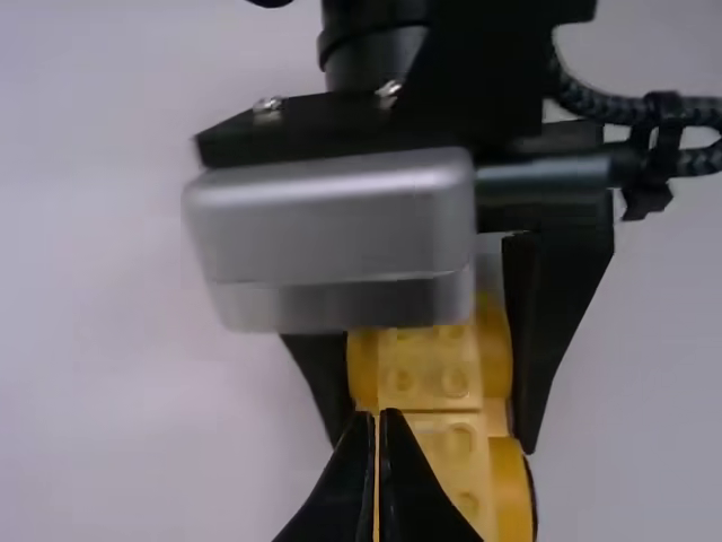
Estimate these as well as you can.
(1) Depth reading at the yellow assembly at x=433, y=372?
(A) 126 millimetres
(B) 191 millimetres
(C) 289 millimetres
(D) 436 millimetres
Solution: A
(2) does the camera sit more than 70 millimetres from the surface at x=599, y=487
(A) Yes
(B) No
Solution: A
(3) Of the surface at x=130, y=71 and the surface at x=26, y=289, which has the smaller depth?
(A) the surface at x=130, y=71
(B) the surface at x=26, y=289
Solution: B
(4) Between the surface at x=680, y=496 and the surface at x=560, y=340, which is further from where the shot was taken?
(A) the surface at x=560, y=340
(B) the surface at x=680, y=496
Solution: B
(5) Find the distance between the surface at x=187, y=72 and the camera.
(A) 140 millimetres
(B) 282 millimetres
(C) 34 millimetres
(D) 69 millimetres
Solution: B
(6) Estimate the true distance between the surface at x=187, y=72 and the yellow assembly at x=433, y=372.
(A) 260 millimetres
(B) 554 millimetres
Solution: A
